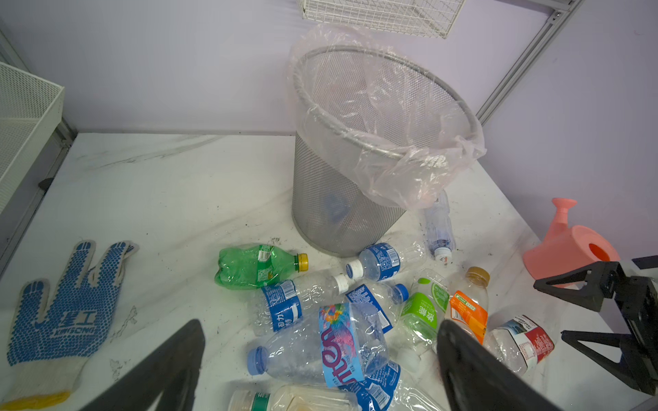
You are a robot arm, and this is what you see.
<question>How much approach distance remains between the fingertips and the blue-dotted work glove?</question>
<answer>14.6 cm</answer>
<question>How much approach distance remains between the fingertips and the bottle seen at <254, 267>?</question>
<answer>25.0 cm</answer>
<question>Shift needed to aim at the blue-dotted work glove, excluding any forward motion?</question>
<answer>36.2 cm left; 21.0 cm down</answer>
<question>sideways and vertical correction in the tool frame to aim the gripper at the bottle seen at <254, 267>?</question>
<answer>11.4 cm left; 18.5 cm down</answer>
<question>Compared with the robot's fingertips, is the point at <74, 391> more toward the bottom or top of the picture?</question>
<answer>bottom</answer>
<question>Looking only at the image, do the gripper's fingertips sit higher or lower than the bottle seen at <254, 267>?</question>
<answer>lower</answer>
